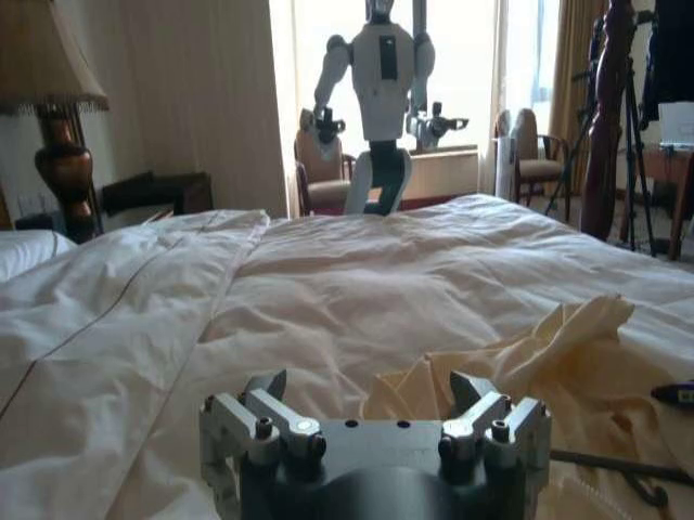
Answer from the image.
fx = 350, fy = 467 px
distant one of the spot at pixel x=257, y=48, the spot at pixel x=304, y=449: the spot at pixel x=257, y=48
distant one of the spot at pixel x=240, y=267, the spot at pixel x=188, y=50: the spot at pixel x=188, y=50
distant one of the spot at pixel x=82, y=452, the spot at pixel x=484, y=137: the spot at pixel x=484, y=137
the spot at pixel x=230, y=65 distance to camera: 2.98 m
3D dist the spot at pixel x=257, y=48 to the spot at pixel x=240, y=267: 2.49 m
